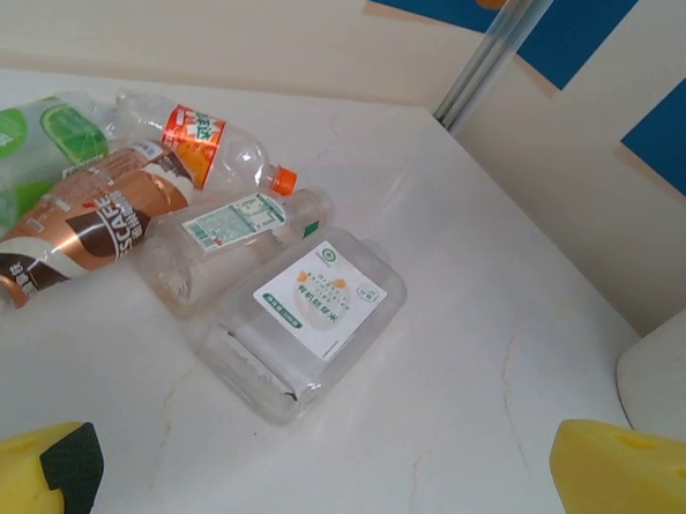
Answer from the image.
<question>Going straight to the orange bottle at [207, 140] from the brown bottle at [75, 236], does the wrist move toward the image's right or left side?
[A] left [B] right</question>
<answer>B</answer>
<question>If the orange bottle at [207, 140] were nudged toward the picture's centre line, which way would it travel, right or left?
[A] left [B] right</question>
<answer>B</answer>
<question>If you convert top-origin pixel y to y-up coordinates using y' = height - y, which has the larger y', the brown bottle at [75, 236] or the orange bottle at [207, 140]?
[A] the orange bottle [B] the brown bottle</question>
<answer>A</answer>
